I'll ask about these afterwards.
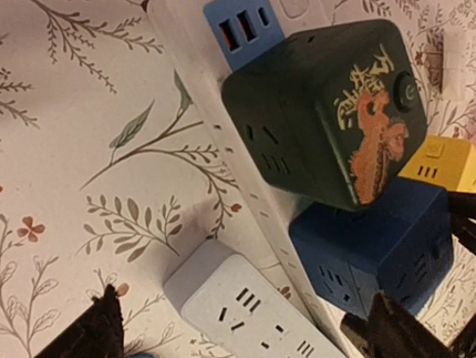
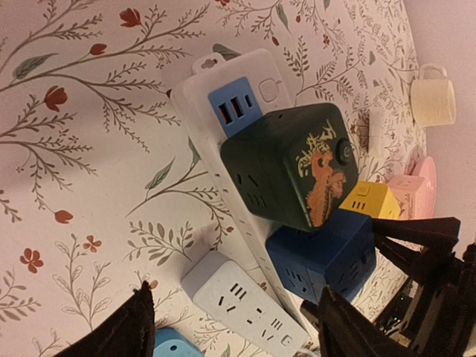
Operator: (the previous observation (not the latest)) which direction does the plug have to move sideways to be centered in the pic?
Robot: Left.
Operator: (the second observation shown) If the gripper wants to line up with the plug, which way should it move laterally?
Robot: Right.
